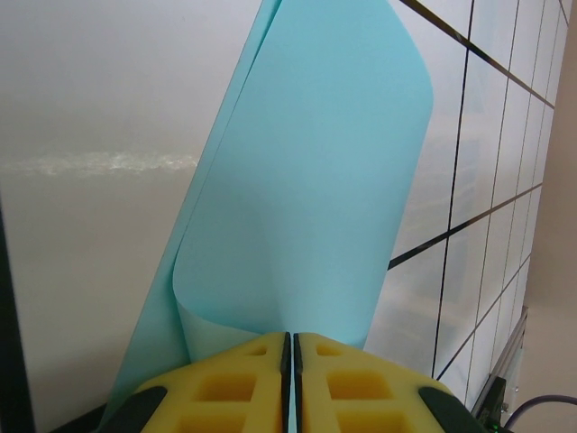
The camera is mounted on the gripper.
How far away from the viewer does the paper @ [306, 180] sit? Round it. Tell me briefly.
Close to 0.10 meters.
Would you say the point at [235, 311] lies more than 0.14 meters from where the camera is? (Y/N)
N.
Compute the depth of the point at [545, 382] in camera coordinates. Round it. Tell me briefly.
Roughly 0.58 meters.
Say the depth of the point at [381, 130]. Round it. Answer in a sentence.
The depth is 0.13 meters.
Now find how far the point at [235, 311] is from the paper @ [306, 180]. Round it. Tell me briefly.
approx 0.04 meters
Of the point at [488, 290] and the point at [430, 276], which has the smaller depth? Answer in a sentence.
Pretty sure it's the point at [430, 276].
